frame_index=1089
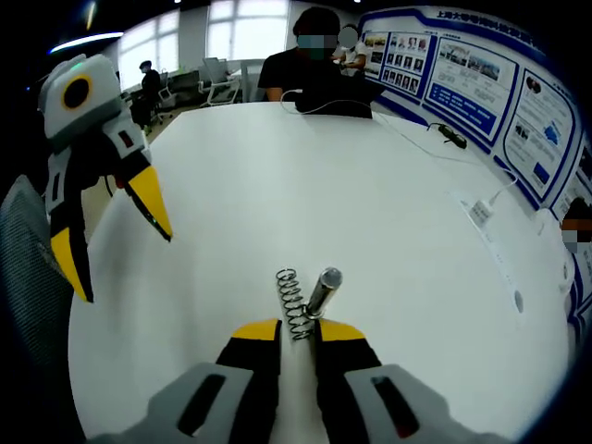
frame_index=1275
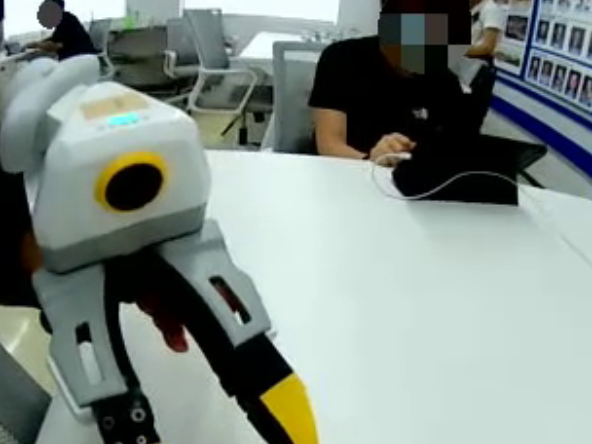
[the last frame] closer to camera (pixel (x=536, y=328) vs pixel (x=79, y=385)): Pixel (x=79, y=385)
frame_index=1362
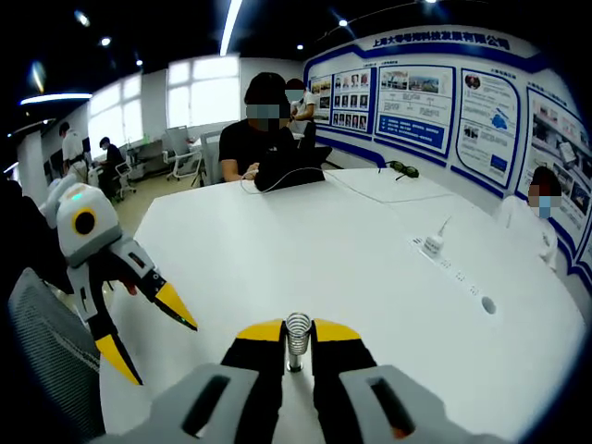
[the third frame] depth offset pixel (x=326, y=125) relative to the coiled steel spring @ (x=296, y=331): 332.8 cm
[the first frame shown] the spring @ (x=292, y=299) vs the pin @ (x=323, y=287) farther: The spring
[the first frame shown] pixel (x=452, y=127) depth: 149.3 cm
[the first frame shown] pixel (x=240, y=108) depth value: 43.8 cm
